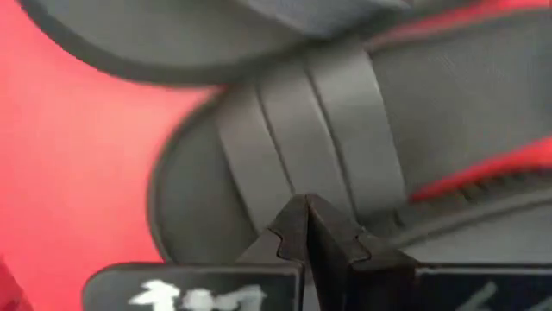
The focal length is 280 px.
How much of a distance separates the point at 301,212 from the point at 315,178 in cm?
5.0

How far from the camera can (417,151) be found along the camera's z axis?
0.546 feet

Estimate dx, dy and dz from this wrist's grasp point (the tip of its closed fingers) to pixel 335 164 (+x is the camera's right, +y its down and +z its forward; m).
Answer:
(0.017, -0.015, 0.022)

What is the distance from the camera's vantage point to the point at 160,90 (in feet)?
0.559

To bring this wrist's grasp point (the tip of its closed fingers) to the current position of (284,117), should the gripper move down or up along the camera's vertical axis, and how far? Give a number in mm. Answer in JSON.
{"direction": "up", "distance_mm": 37}

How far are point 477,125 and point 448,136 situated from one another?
19 mm

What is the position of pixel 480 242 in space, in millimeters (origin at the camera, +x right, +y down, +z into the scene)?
(117, 49, 158)

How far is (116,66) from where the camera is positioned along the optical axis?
0.154m

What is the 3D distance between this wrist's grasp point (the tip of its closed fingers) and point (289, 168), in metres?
0.027

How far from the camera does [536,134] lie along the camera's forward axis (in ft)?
0.566

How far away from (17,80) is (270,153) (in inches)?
6.26

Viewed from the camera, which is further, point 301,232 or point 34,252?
point 34,252

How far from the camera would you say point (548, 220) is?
16.1 centimetres

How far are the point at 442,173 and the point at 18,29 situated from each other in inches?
10.41

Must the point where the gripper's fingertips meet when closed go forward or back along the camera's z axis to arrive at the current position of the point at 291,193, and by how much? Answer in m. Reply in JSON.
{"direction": "forward", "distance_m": 0.025}

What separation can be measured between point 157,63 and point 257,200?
9.2 centimetres

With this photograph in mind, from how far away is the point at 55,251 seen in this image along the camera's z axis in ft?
0.586

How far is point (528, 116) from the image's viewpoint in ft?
0.554

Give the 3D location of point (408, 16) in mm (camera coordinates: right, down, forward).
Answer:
(75, -80, 158)

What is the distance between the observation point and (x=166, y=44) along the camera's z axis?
148mm

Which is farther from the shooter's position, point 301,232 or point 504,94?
point 504,94

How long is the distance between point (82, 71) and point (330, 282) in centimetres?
18.1

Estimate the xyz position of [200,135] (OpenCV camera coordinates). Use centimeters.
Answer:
(-4.2, -1.2, 15.2)

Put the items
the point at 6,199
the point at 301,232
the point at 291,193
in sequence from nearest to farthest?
1. the point at 301,232
2. the point at 291,193
3. the point at 6,199

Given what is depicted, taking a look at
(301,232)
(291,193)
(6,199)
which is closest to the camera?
(301,232)

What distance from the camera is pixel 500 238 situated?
0.160m
